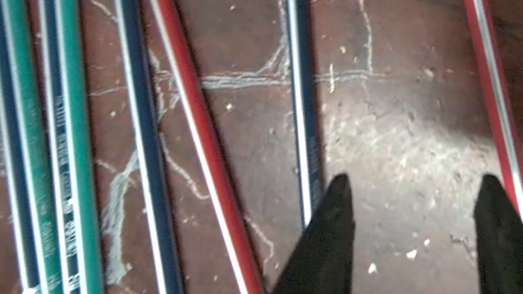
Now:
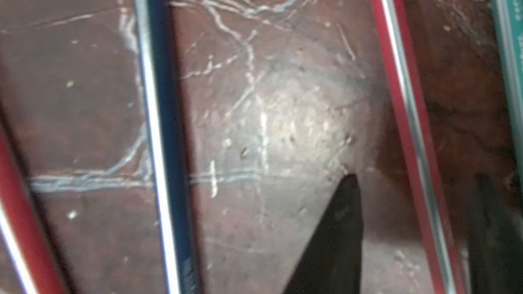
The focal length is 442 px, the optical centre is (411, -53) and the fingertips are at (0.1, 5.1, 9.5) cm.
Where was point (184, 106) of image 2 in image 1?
[312, 23]
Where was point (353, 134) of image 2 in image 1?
[437, 43]
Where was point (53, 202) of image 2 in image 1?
[216, 97]
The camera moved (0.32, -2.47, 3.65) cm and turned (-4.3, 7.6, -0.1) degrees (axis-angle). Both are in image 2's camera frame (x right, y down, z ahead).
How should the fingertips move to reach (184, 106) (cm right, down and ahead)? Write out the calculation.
Same point in image 1: (312, 23)
Lens distortion: small
With the camera's turn undone = (312, 23) rotated by (4.3, -7.6, 0.1) degrees = (249, -9)
Shift in y = -9 - 106 = -115 px
Pixels from centre = -9 - (-53) = 44 px
Depth = (focal length · move down - pixels from centre · move ahead) / shift = (442 · (-2.47) - 44 · 3.65) / (-115) = (-1091.74 - 160.6) / (-115) = -1252.34 / (-115) = 10.9 cm
Right of the camera ≈ -5.6 cm
Down from the camera ≈ 3.7 cm
Offset = (right, down, depth) - fingertips = (-5.6, 3.7, 10.9) - (0.1, 5.1, 9.5) = (-5.7, -1.4, 1.4) cm
Is that point where the fingertips would close? no
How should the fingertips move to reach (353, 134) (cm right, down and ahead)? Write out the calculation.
Same point in image 1: (437, 43)
Lens distortion: small
With the camera's turn undone = (437, 43) rotated by (4.3, -7.6, 0.1) degrees = (378, 9)
Shift in y = 9 - 134 = -125 px
Pixels from centre = 9 - (-53) = 62 px
Depth = (focal length · move down - pixels from centre · move ahead) / shift = (442 · (-2.47) - 62 · 3.65) / (-125) = (-1091.74 - 226.3) / (-125) = -1318.04 / (-125) = 10.5 cm
Right of the camera ≈ -1.4 cm
Down from the camera ≈ 4.2 cm
Offset = (right, down, depth) - fingertips = (-1.4, 4.2, 10.5) - (0.1, 5.1, 9.5) = (-1.5, -0.9, 1.0) cm
Is that point where the fingertips would close? maybe
